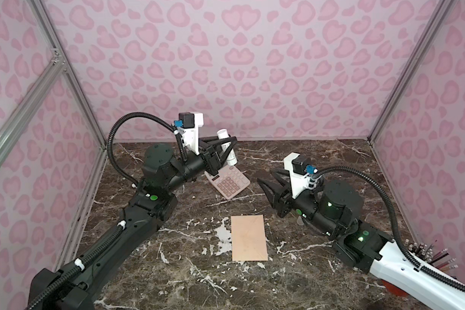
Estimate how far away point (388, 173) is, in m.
1.165
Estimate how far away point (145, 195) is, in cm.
59.2
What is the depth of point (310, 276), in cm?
86.2
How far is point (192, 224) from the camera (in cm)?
97.5
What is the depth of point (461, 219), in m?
0.831
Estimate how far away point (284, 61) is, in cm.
99.9
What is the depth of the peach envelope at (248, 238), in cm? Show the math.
Opposite edges: (247, 215), (250, 260)
True span ≈ 15.2 cm
Apparent span = √((250 − 247)² + (260 − 215)²) = 45 px
Focal length ≈ 280 px
Depth = focal length × true span ÷ apparent span = 280 × 15.2 ÷ 45 = 94.6 cm
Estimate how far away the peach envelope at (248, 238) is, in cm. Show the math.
Opposite edges: (231, 239), (265, 237)
True span ≈ 11.2 cm
Apparent span = √((265 − 231)² + (239 − 237)²) = 34 px
Depth = focal length × true span ÷ apparent span = 280 × 11.2 ÷ 34 = 92.2 cm
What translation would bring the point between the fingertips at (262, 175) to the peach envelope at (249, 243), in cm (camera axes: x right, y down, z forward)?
-1.0, 23.1, 24.0
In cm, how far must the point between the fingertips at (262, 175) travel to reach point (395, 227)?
30.0
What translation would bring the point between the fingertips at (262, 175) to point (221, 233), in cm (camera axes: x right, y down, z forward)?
-10.2, 20.7, 26.9
